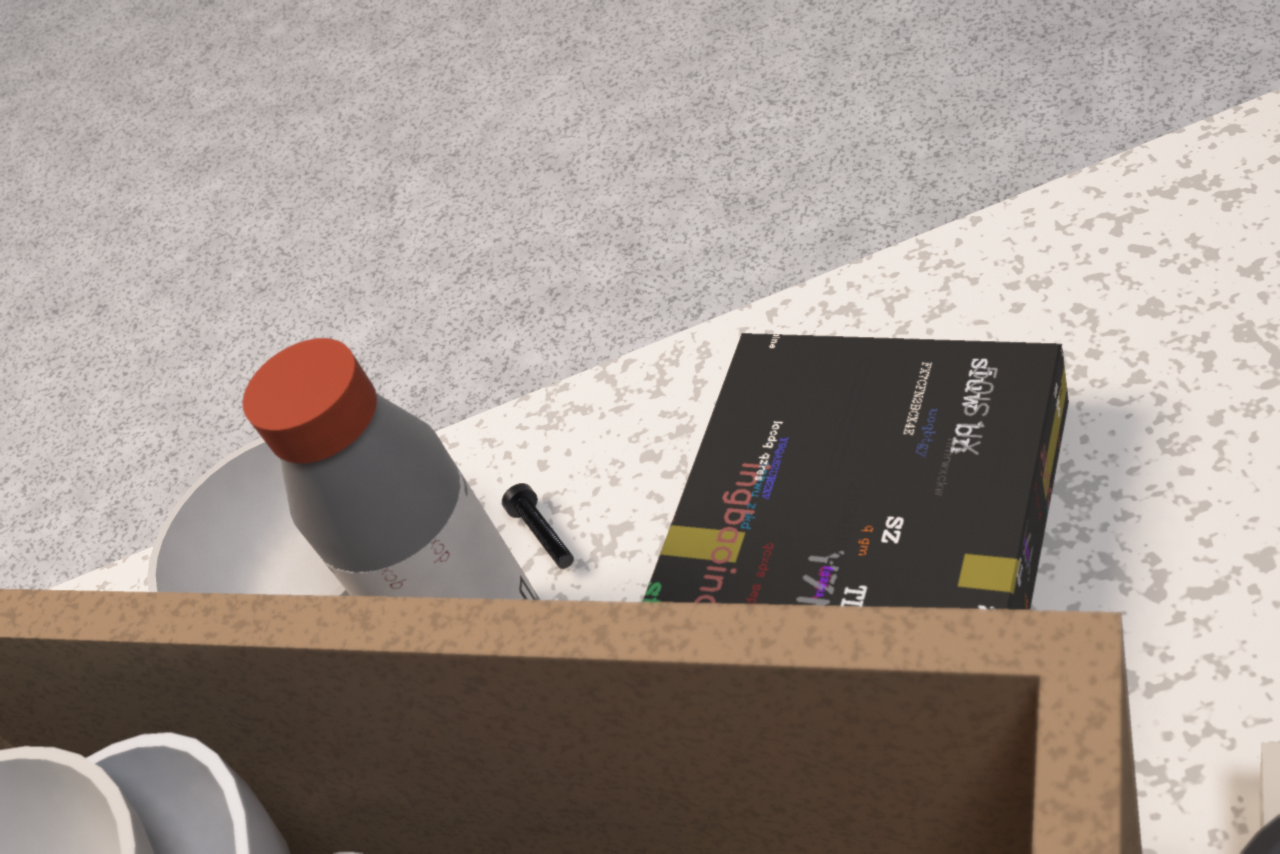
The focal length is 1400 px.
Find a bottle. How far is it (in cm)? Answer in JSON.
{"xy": [375, 483], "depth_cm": 35.0}
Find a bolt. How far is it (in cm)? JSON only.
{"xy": [526, 509], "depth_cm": 45.4}
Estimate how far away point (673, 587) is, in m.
0.391
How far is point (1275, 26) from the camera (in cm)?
167.6
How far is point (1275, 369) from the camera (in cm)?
41.2
